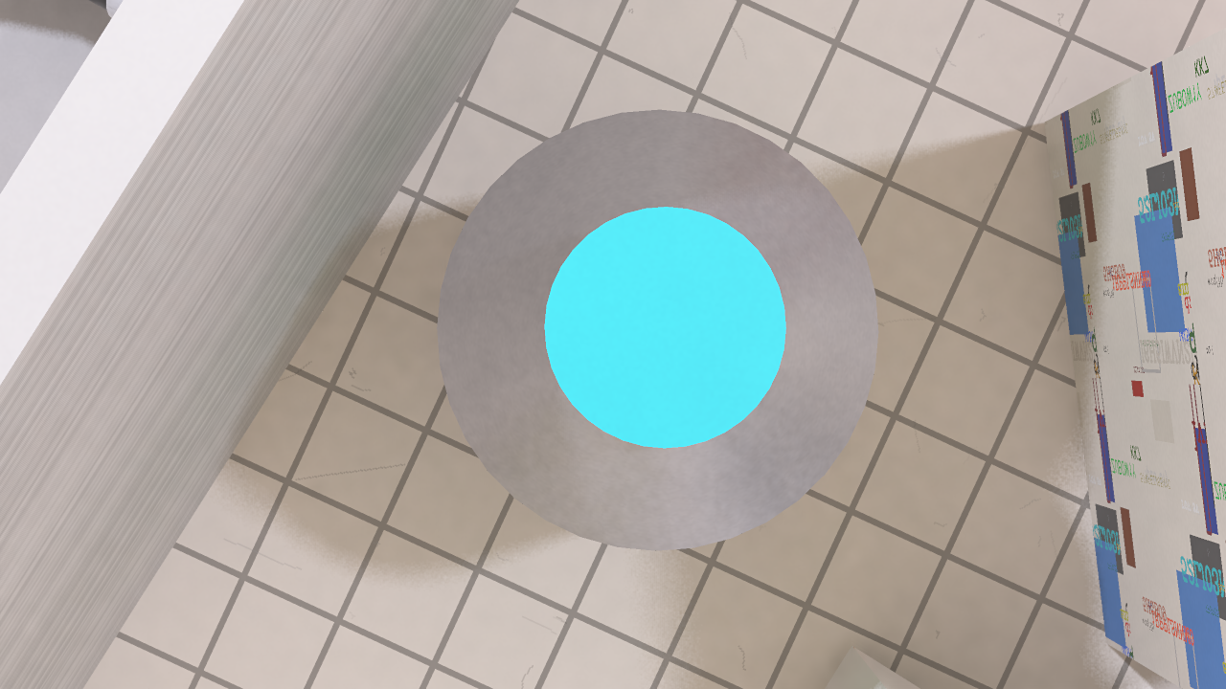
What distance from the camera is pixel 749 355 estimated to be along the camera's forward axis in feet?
0.767

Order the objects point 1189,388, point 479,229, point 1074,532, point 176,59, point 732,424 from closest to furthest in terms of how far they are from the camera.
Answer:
point 176,59, point 732,424, point 479,229, point 1189,388, point 1074,532

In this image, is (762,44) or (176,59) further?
(762,44)

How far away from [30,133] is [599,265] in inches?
6.70

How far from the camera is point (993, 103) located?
0.363 meters

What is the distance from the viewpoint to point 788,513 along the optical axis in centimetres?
36.3

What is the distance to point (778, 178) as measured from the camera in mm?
267

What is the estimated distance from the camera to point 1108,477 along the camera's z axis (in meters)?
0.346

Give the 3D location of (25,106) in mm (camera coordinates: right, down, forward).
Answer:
(-112, -46, 360)

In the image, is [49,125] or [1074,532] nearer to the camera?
[49,125]

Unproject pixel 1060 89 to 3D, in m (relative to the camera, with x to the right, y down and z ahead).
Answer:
(0.086, -0.049, 0.363)

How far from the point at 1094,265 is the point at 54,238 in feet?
0.670

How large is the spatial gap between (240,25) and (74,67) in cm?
17.6

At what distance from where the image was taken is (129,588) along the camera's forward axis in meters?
0.345

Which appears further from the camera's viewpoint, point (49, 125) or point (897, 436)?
point (897, 436)

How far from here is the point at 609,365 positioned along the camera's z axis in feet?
0.767

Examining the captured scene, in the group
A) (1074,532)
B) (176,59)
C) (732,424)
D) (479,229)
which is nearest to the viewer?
(176,59)

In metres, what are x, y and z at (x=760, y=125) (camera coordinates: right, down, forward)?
(0.028, -0.042, 0.363)

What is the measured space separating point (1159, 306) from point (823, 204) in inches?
2.62

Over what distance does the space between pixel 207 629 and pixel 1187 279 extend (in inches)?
7.63

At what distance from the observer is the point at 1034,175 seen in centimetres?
36.3

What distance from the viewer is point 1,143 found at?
36.0 centimetres

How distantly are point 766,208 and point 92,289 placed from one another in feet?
0.317
